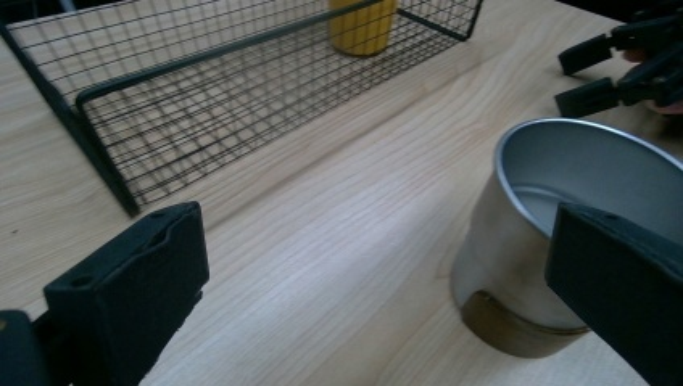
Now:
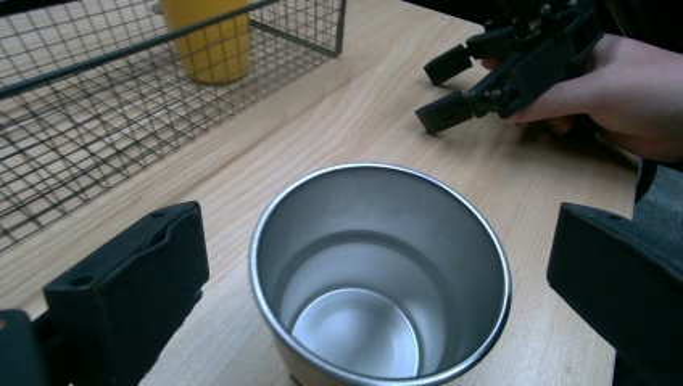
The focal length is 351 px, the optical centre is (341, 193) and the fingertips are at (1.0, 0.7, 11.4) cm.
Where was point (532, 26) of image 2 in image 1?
out of view
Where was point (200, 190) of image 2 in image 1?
[359, 143]
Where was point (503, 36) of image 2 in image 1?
[661, 26]
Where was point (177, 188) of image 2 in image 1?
[339, 140]
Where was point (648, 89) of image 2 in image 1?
out of view
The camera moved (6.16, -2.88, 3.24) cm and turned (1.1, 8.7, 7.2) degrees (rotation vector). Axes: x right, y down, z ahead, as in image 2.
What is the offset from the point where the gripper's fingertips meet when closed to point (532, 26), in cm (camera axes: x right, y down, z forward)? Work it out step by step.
In image 1: out of view, so can't triangulate
Depth by eye ~ 24.5 cm
Right of the camera ~ 13.5 cm
Down from the camera ~ -11.8 cm
From the fingertips = (right, down, depth) - fingertips = (13.5, -11.8, 24.5) - (1.0, 0.7, 11.4) = (12.5, -12.5, 13.1) cm
Between the fingers? no
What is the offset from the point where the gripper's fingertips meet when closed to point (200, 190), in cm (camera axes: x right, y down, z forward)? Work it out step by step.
In image 1: (359, 143)
Lens distortion: small
Without the rotation = (359, 143) rotated by (-1.1, -8.7, -7.2) degrees = (300, 151)
Shift in x = 300 - 200 = 100 px
Pixels from centre = 300 - 341 = -41 px
Depth = (focal length * move right - pixels from centre * move ahead) / shift = (351 * 6.16 - (-41) * 3.24) / 100 = (2162.16 - (-132.84)) / 100 = 2295 / 100 = 22.9 cm
Right of the camera = (x - centre x) * depth / focal length = (200 - 341) * 22.9 / 351 = -9.2 cm
Down from the camera = (y - centre y) * depth / focal length = (190 - 193) * 22.9 / 351 = -0.2 cm
From the fingertips = (right, down, depth) - fingertips = (-9.2, -0.2, 22.9) - (1.0, 0.7, 11.4) = (-10.2, -0.9, 11.5) cm
Between the fingers? no
